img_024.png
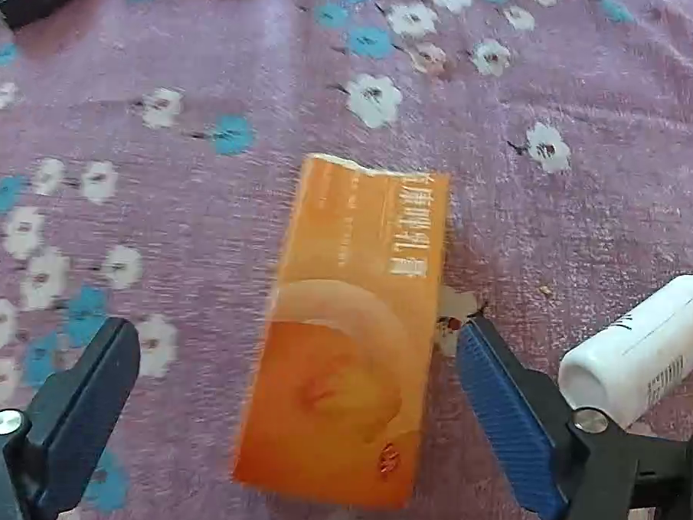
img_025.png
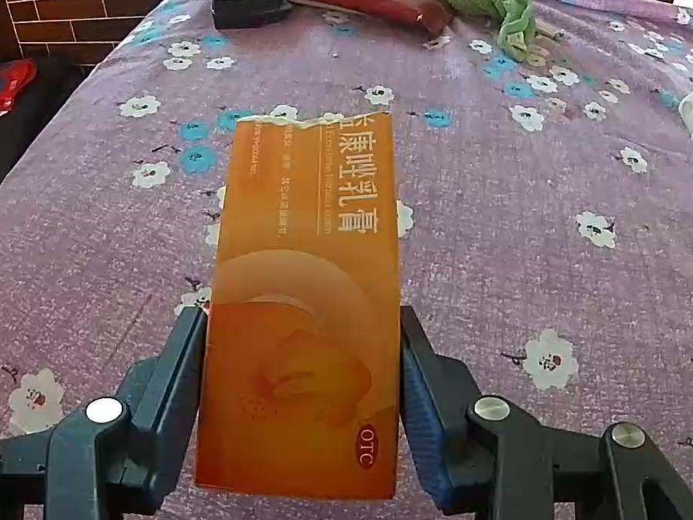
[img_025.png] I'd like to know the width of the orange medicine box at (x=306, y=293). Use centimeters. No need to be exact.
5 cm
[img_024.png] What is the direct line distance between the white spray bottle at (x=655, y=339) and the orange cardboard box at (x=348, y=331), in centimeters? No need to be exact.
9 cm
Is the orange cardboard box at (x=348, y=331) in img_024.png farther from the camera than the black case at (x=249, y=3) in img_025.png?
nope
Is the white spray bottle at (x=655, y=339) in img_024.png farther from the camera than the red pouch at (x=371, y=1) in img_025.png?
nope
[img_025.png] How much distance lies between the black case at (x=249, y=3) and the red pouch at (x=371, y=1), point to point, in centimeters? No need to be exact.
10 cm
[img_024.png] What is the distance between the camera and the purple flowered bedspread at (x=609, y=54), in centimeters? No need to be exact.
19 cm
